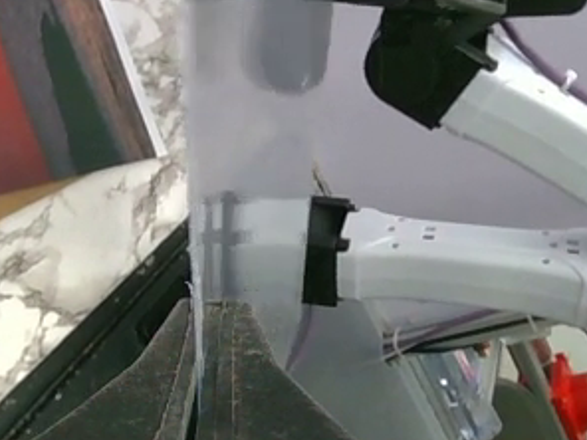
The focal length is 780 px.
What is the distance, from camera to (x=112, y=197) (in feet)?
2.047

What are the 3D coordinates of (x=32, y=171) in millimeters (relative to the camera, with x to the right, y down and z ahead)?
(-189, -35, 553)

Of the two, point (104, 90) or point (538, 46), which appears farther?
point (538, 46)

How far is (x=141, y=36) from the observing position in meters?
0.723

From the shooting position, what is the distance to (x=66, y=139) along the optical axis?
1.941 ft

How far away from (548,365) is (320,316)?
88.0 cm

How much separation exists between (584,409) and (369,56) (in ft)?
4.292

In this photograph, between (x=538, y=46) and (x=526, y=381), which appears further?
(x=526, y=381)

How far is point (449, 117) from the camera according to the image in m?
0.491

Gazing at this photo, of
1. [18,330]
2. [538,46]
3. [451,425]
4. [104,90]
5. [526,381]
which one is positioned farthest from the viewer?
[526,381]

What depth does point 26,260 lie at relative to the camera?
1.737 feet

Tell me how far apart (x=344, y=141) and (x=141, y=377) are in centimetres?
83.7

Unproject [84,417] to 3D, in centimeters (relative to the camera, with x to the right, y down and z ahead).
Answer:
(-2.4, 2.3, 8.8)

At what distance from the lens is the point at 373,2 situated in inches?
14.96

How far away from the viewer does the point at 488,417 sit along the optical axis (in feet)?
3.903

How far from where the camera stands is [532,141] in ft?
1.624

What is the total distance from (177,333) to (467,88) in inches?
15.37

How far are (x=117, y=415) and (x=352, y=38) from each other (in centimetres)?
80.9

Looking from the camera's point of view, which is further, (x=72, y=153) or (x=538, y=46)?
(x=538, y=46)

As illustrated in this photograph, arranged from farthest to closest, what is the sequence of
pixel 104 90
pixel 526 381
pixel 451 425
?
1. pixel 526 381
2. pixel 451 425
3. pixel 104 90

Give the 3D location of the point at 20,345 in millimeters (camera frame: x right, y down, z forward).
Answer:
(-181, 83, 504)

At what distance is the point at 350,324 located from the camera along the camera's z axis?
2.987 feet
